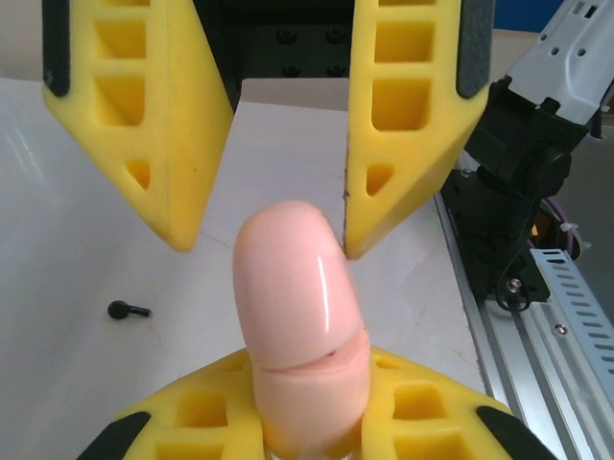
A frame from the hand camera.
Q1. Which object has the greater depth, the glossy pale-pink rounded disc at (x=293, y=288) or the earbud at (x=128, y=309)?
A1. The earbud.

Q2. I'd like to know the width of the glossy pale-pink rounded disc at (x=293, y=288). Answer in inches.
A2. 0.7 in.

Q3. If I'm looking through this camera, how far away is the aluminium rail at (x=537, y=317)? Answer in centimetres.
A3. 33.6 cm.

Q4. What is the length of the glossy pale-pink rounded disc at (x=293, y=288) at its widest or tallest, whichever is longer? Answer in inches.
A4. 1.1 in.

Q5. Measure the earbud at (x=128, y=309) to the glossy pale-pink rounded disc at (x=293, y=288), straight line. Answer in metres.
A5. 0.289 m.

